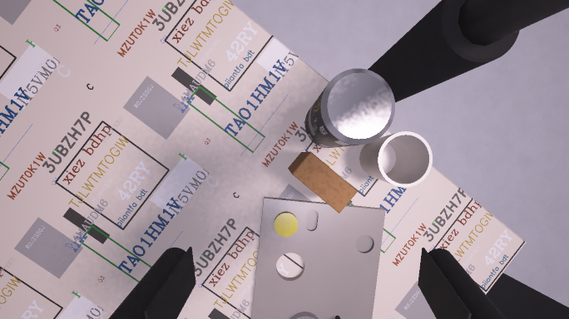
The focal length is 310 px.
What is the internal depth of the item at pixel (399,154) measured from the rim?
2.8 inches
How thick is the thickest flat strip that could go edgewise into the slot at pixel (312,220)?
0.5 inches
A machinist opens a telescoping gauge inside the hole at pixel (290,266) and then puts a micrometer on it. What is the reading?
1.3 inches
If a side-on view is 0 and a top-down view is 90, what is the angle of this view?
88°
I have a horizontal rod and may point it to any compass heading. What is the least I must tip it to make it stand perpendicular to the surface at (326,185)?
90°
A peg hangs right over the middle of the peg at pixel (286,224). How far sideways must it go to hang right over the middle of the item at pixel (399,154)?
5.0 inches
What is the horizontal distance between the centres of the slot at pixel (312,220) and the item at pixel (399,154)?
4.0 inches
